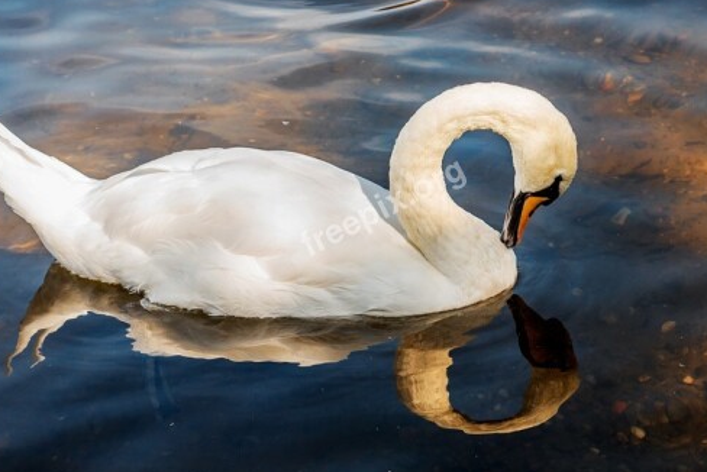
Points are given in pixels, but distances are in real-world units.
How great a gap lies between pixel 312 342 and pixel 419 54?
3.29 meters

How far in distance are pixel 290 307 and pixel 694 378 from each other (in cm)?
181

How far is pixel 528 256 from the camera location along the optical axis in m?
6.40

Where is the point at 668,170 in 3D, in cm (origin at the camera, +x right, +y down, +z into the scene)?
(172, -36, 701)

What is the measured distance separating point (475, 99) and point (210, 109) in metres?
2.93

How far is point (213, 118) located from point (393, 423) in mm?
3235

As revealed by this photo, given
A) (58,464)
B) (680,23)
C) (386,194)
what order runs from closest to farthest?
(58,464)
(386,194)
(680,23)

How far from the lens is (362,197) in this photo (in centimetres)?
594

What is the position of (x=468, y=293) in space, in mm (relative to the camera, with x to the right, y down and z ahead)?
(528, 262, 5919)

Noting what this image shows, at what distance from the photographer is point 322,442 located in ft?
17.1

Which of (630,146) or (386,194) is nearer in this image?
(386,194)

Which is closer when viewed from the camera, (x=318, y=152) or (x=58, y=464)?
(x=58, y=464)

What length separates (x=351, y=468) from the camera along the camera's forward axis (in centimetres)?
505

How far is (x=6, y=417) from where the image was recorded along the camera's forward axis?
5474mm

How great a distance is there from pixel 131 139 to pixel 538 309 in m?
3.00

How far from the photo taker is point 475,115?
5.57m

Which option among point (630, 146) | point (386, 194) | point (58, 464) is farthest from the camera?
point (630, 146)

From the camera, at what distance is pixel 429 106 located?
18.6ft

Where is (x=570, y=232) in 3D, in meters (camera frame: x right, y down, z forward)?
(1.10, -0.02, 6.53)

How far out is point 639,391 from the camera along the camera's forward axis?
536 centimetres

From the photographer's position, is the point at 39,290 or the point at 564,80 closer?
the point at 39,290

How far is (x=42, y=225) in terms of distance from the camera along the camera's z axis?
636cm

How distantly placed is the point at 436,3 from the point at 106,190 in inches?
154
